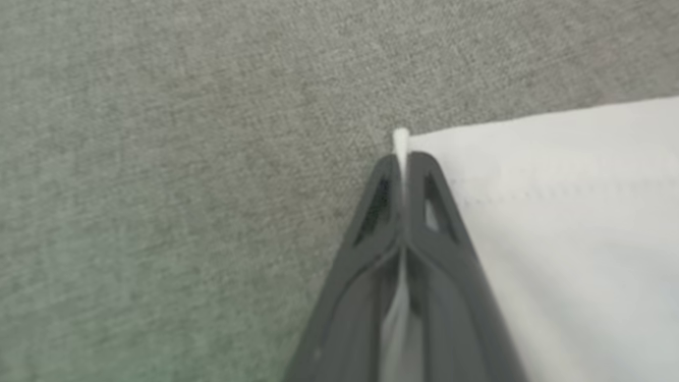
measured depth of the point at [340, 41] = 100 mm
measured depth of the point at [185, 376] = 81 mm
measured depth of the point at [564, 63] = 93 mm
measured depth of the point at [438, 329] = 69 mm
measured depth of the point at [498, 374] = 61 mm
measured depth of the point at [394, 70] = 96 mm
